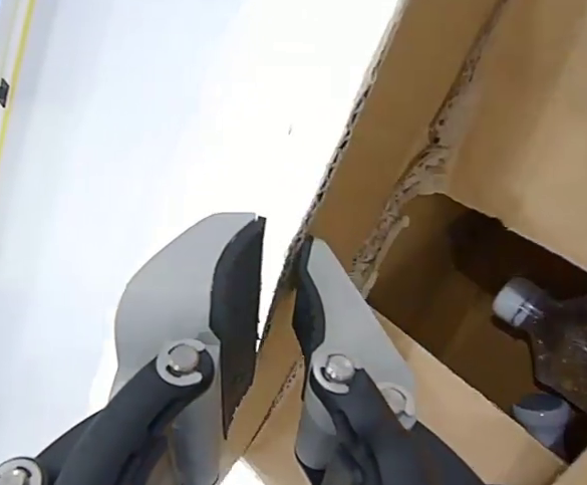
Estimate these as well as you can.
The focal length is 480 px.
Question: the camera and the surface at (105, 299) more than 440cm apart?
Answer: No

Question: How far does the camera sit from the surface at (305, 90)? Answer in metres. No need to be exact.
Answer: 0.49m

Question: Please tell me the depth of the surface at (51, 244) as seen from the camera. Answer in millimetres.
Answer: 2182mm

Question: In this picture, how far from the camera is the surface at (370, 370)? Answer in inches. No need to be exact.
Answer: 4in

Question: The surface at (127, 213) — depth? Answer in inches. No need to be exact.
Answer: 71in

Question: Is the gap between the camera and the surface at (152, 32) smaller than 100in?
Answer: Yes

